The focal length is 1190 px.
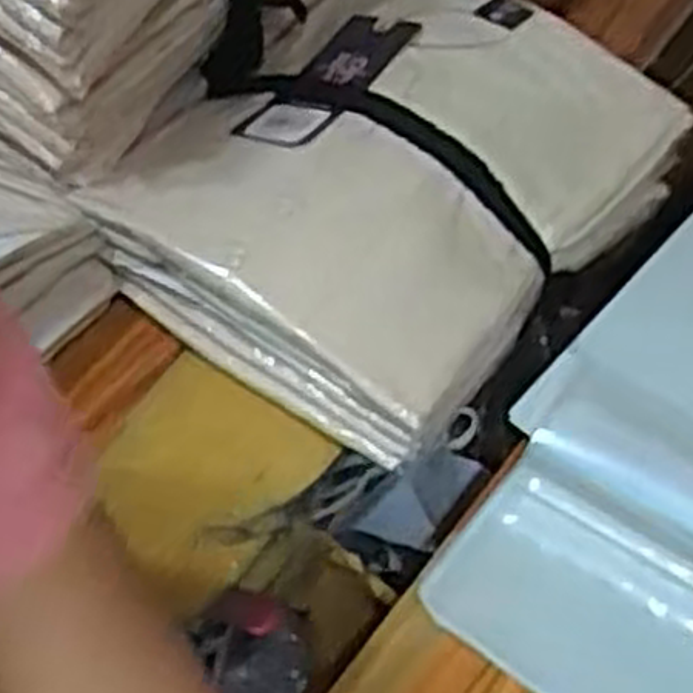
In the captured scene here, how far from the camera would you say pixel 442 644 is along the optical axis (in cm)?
52.1

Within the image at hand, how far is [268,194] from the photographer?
1.902ft

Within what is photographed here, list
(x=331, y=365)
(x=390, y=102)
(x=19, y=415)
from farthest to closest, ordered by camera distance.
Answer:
(x=390, y=102) → (x=331, y=365) → (x=19, y=415)

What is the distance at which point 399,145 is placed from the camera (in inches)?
23.95

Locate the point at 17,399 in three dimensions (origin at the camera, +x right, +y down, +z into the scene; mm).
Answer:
(-91, 15, 323)

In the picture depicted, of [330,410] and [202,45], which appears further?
[202,45]

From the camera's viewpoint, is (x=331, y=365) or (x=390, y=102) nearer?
(x=331, y=365)

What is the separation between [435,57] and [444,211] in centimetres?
10.6

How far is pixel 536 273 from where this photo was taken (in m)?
0.61

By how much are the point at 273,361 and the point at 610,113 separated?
0.712ft

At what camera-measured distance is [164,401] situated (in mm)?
603

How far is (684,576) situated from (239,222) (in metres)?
0.27

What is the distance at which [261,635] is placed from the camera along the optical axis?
2.288 ft

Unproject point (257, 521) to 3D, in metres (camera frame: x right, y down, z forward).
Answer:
(-0.042, 0.083, 0.556)

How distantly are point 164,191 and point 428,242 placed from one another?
0.426 ft

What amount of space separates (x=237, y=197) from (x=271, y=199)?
0.053 feet

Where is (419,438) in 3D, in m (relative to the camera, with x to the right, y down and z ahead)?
(0.033, 0.043, 0.547)

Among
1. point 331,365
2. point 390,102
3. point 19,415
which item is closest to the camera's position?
point 19,415

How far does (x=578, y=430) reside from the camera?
579 millimetres

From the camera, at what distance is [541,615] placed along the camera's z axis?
0.57 m

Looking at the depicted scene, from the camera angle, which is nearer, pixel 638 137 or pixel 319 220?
pixel 319 220

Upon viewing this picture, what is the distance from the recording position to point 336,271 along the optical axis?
557 millimetres

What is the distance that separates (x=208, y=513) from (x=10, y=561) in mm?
231
